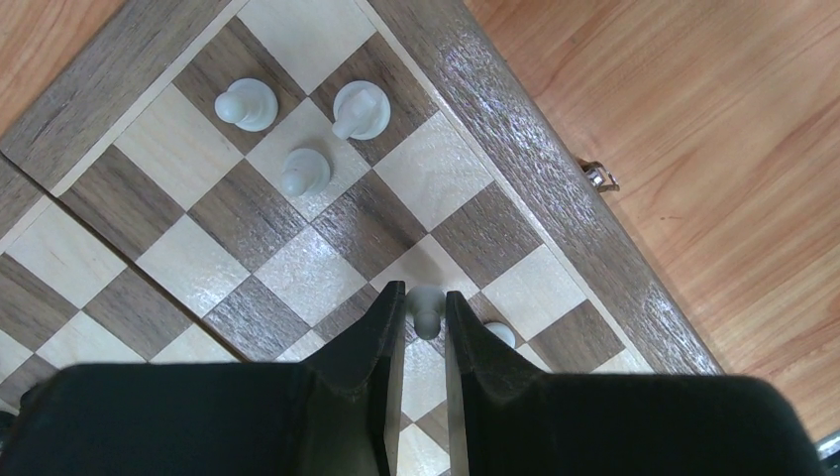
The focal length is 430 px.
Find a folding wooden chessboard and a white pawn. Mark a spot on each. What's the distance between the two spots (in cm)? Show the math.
Folding wooden chessboard: at (170, 265), depth ≈ 15.4 cm
White pawn: at (246, 104), depth ≈ 13.1 cm
Difference across the image ≈ 6.3 cm
Depth difference = 15.4 − 13.1 = 2.3 cm
Straight-line distance = √(difference across the image² + depth difference²) = √(6.3² + 2.3²) = 6.7 cm
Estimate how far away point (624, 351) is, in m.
0.177
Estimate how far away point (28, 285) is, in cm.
15.4
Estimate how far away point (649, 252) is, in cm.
18.9
